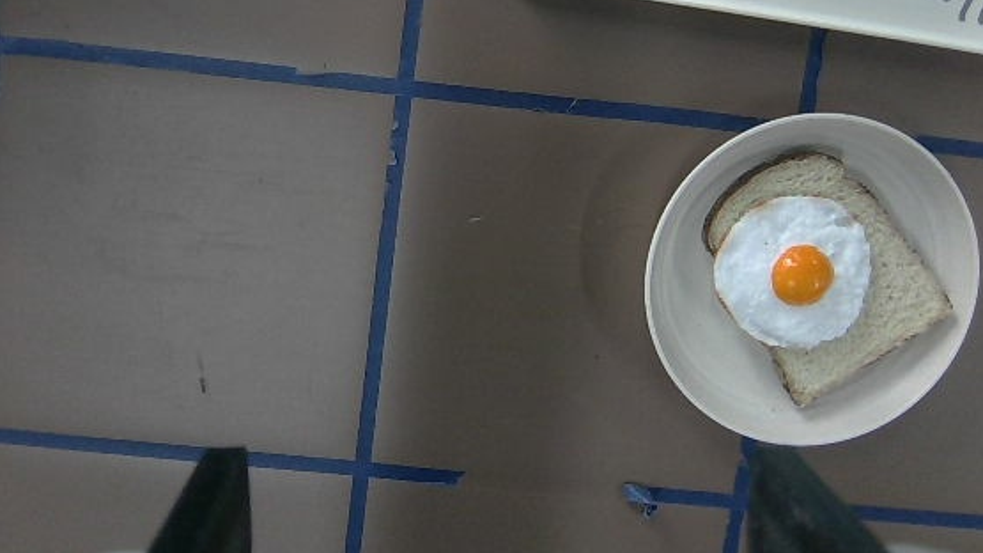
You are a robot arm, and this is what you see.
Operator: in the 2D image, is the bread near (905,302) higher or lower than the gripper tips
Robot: Higher.
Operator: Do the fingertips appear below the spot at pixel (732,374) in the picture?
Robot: Yes.
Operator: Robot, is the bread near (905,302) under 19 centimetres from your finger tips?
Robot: No.
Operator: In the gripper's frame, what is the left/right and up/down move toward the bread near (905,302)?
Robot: 27.2 centimetres to the right / 5.4 centimetres down.
